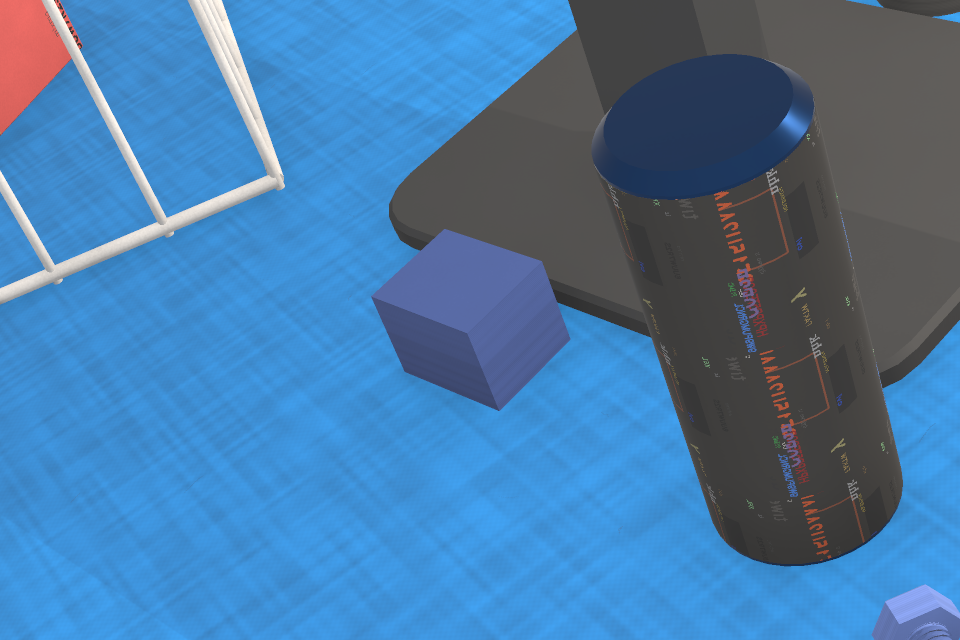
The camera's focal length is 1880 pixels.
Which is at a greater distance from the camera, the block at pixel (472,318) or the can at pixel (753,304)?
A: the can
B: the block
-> B: the block
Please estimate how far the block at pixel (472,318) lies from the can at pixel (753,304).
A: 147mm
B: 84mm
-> A: 147mm
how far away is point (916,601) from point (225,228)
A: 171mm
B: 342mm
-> B: 342mm
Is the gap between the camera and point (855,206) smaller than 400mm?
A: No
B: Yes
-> A: No
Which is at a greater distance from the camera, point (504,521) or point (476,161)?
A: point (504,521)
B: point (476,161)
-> B: point (476,161)
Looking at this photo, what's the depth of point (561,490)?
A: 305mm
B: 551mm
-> B: 551mm
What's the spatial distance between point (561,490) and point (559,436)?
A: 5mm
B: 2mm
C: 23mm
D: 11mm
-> C: 23mm
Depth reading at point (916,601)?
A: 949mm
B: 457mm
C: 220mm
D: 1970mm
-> B: 457mm
